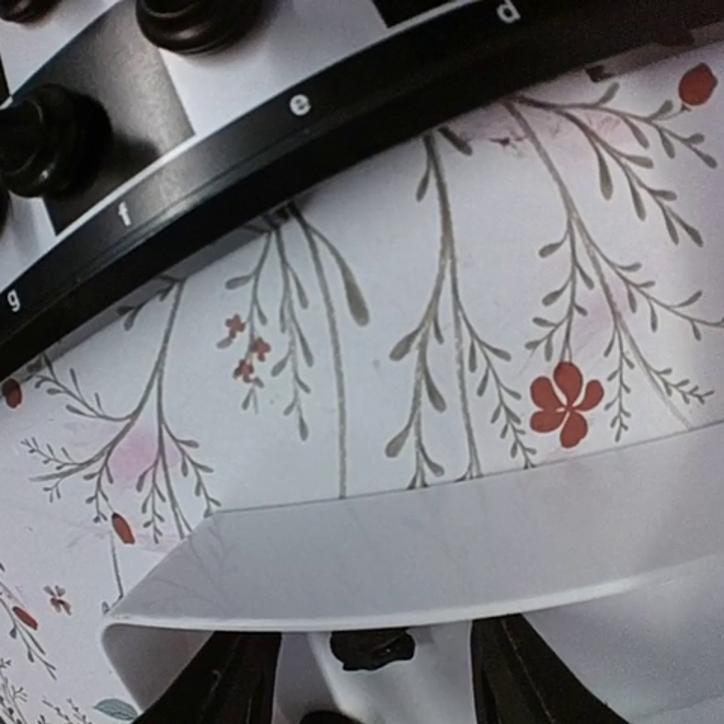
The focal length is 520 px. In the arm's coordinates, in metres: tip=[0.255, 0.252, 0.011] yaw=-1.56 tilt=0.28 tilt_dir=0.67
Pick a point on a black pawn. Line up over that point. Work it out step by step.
Black pawn: at (183, 26)
Going straight down, the gripper lands at: (371, 621)
Error right in the picture ≈ -0.020 m
Error up in the picture ≈ 0.104 m
Picture right, in the arm's axes = (cos(yaw), sin(yaw)) = (cos(-1.56), sin(-1.56)) = (0.011, -1.000)
Picture up, in the arm's axes = (-sin(yaw), cos(yaw)) = (1.000, 0.011)
Move = error right · picture right + error up · picture up = -0.020 · (0.011, -1.000) + 0.104 · (1.000, 0.011) = (0.104, 0.021) m
Goal = tip + move = (0.255, 0.252) + (0.104, 0.021) = (0.359, 0.273) m
Distance to move = √(0.104² + 0.021²) = 0.106 m
Already lined up (within 0.02 m)? 0.106 ≥ 0.02, so no
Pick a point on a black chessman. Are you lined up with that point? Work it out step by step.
Black chessman: at (46, 142)
Going straight down, the gripper lands at: (371, 621)
Error right in the picture ≈ -0.044 m
Error up in the picture ≈ 0.090 m
Picture right, in the arm's axes = (cos(yaw), sin(yaw)) = (cos(-1.56), sin(-1.56)) = (0.011, -1.000)
Picture up, in the arm's axes = (-sin(yaw), cos(yaw)) = (1.000, 0.011)
Move = error right · picture right + error up · picture up = -0.044 · (0.011, -1.000) + 0.090 · (1.000, 0.011) = (0.090, 0.045) m
Goal = tip + move = (0.255, 0.252) + (0.090, 0.045) = (0.345, 0.297) m
Distance to move = √(0.090² + 0.045²) = 0.101 m
Lined up (within 0.02 m)? 0.101 ≥ 0.02, so no
